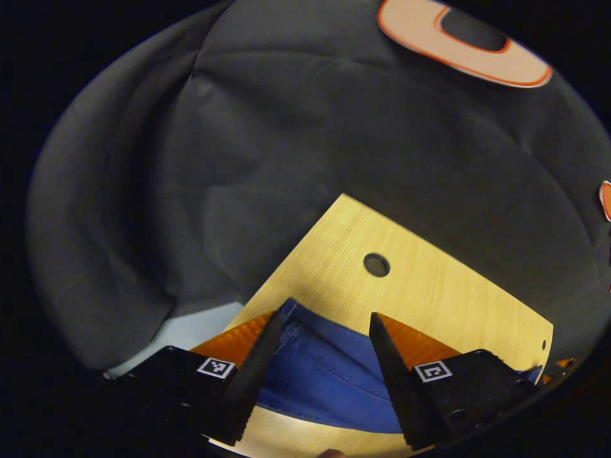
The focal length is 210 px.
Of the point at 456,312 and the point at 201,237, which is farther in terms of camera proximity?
the point at 201,237

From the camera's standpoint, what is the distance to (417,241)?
0.399m

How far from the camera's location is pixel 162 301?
60.0 centimetres

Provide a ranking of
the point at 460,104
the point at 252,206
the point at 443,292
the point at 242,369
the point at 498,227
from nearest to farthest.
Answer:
the point at 242,369 → the point at 460,104 → the point at 498,227 → the point at 443,292 → the point at 252,206

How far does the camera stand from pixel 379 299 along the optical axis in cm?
29.6

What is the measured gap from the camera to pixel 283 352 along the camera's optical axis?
20.9 cm

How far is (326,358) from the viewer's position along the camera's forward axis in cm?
20.9

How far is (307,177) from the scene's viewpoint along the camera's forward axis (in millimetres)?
449

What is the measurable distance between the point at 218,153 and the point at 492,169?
515mm

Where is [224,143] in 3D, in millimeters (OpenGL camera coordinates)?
(-175, 202, -370)

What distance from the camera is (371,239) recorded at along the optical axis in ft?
1.232

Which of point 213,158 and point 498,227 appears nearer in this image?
point 498,227

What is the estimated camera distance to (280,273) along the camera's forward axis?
299 millimetres

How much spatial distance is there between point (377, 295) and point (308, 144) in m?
0.345

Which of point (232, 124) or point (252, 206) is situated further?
point (252, 206)

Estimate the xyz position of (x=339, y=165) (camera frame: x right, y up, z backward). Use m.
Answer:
(0.066, 0.145, -0.386)

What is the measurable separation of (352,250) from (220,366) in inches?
12.14

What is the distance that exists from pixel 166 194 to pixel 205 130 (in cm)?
18.0

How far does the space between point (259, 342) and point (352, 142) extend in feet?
1.163

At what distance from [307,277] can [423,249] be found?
0.886 ft

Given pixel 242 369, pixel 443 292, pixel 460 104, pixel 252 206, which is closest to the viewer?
pixel 242 369

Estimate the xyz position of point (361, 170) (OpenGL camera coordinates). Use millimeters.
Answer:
(105, 130, -366)

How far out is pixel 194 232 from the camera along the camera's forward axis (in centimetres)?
51.7
